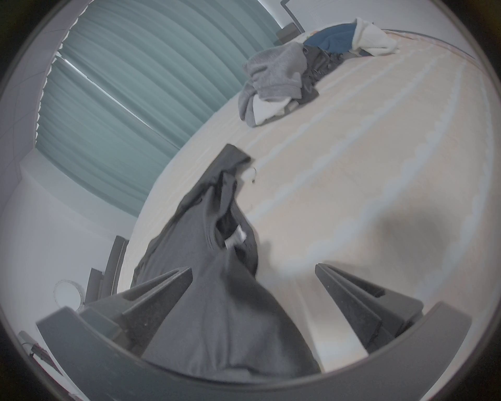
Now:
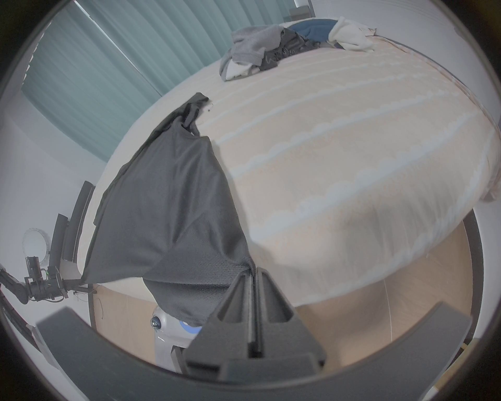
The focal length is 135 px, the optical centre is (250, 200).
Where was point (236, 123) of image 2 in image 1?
[330, 222]
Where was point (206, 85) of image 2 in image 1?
[228, 135]
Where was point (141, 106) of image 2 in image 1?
[161, 161]
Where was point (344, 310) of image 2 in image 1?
out of view
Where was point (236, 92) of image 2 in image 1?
[286, 144]
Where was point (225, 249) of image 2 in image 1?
out of view
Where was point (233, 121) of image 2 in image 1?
[320, 215]
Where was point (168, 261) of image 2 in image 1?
out of view
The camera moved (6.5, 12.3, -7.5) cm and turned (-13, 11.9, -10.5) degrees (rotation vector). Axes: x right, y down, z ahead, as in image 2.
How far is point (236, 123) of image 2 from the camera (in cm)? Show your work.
Same point in image 1: (330, 222)
Lens distortion: too large to triangulate
Depth ≈ 19.4 cm
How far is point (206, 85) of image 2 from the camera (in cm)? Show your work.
Same point in image 1: (228, 135)
Lens distortion: too large to triangulate
Depth ≈ 37.7 cm
